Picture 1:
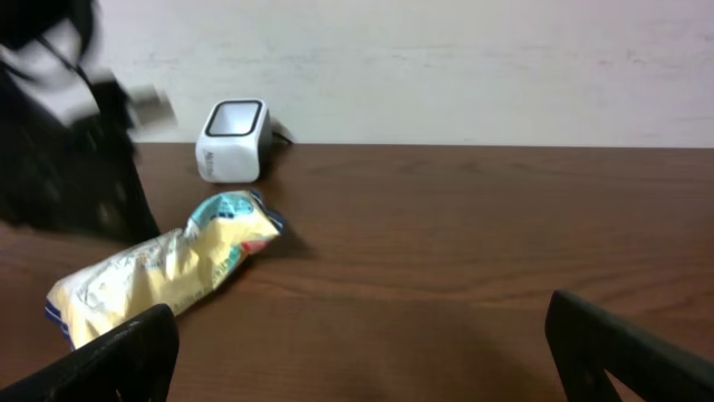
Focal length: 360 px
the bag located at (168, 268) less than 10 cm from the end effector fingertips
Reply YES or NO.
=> NO
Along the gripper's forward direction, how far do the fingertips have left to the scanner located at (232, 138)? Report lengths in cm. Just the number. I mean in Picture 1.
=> 40.2
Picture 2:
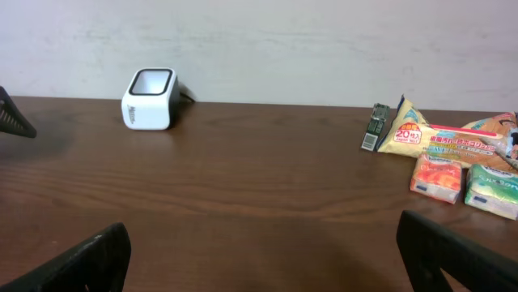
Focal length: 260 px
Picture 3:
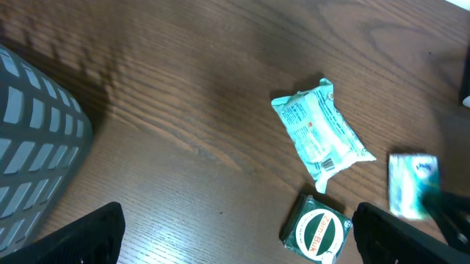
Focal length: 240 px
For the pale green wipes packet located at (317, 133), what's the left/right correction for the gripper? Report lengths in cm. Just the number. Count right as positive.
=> 9.4
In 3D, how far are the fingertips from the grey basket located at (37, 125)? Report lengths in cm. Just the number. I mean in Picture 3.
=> 16.2
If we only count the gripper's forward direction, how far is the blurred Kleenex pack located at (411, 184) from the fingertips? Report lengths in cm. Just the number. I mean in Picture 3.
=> 15.8
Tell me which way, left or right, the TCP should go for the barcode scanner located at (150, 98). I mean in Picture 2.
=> left
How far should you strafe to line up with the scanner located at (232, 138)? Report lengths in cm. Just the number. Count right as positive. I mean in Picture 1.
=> -16.5
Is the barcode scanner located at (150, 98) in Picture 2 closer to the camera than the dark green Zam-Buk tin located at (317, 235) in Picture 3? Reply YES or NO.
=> NO
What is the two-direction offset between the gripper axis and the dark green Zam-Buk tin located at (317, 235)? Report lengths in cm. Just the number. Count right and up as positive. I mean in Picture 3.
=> [9.1, -14.9]
